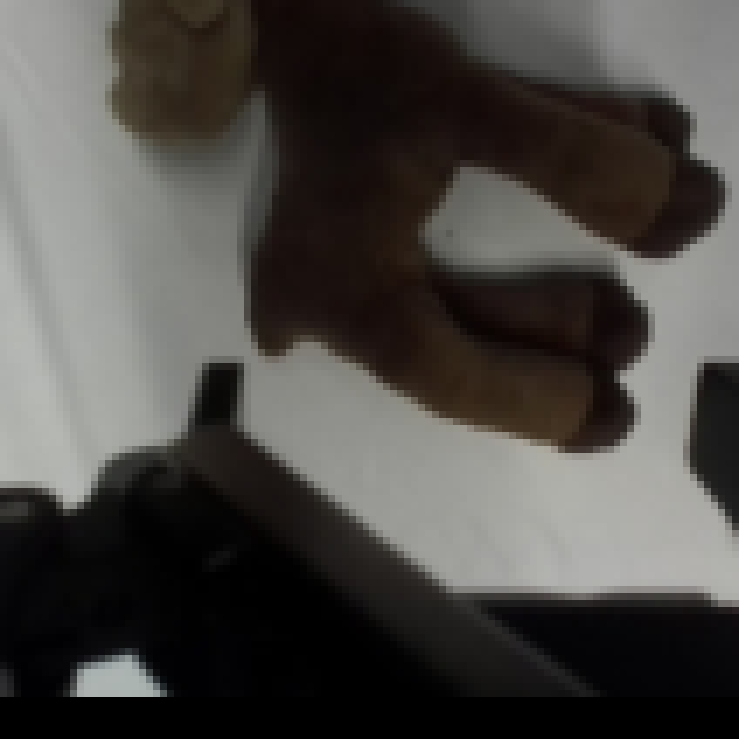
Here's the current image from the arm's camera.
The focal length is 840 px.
I want to know how far the spot at x=101, y=101 is from the camera.

250 millimeters

Tell me the distance from the viewpoint to the deer at x=393, y=156.

215 millimeters

Work out how far the deer at x=393, y=156 is from the spot at x=149, y=379.

126 millimeters

